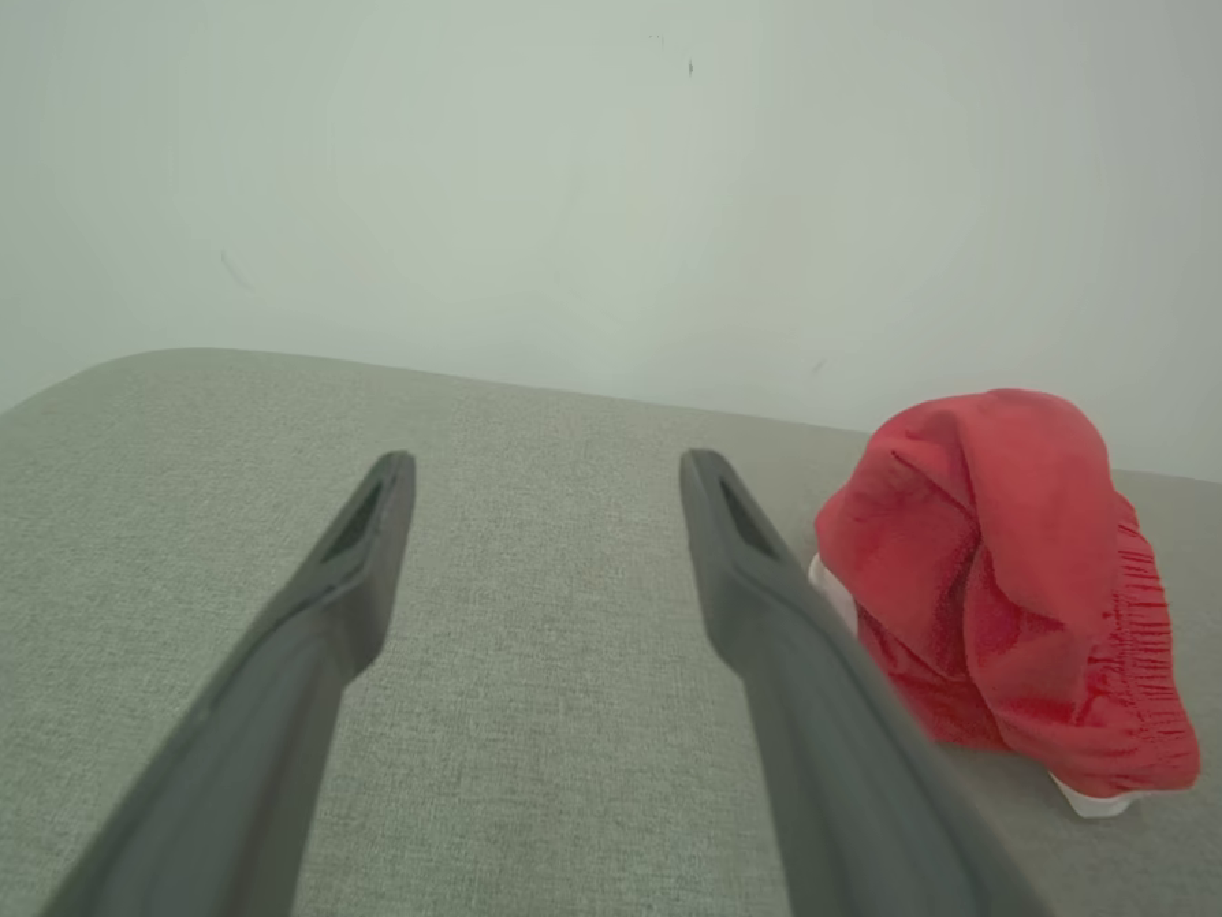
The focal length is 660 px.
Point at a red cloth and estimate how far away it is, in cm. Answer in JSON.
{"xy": [984, 550], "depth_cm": 22.2}
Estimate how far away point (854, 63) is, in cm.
54.8
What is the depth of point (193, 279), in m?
0.65
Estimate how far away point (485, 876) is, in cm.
19.4
